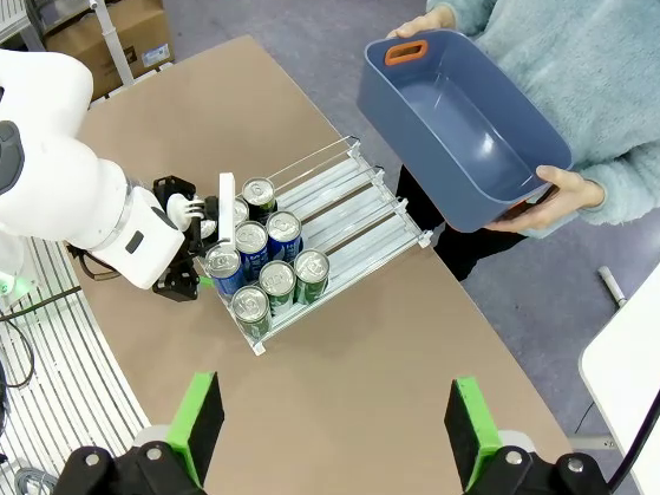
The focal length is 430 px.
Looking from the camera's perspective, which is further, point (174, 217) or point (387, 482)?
point (387, 482)

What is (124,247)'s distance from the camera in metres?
0.358

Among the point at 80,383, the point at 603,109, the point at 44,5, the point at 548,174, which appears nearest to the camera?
the point at 548,174

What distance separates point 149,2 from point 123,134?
136.6 centimetres

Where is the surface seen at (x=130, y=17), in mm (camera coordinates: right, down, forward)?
(-943, -1108, 1661)

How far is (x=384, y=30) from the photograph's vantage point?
224.6 centimetres

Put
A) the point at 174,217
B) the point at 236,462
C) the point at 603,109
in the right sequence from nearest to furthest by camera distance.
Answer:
1. the point at 174,217
2. the point at 603,109
3. the point at 236,462

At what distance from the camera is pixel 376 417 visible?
0.662 m

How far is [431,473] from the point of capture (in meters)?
0.634

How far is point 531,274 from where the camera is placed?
5.990ft

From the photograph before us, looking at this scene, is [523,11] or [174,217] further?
[523,11]

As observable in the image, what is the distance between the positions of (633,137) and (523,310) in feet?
4.647

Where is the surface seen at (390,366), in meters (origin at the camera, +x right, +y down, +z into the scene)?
(0.103, 0.202, 0.697)

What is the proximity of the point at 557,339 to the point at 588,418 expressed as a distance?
0.416 meters

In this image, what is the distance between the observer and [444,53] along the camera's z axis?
2.044 ft

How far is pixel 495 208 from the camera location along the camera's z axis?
1.537 feet

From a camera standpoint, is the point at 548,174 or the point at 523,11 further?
the point at 523,11

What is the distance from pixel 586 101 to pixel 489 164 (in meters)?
0.181

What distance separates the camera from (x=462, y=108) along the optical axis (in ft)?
2.089

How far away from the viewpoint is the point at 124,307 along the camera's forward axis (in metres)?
0.690

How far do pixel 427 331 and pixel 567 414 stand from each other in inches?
55.05

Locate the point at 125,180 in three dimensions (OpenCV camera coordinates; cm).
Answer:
(-18.7, -6.3, 35.6)

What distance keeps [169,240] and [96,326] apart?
0.575 metres
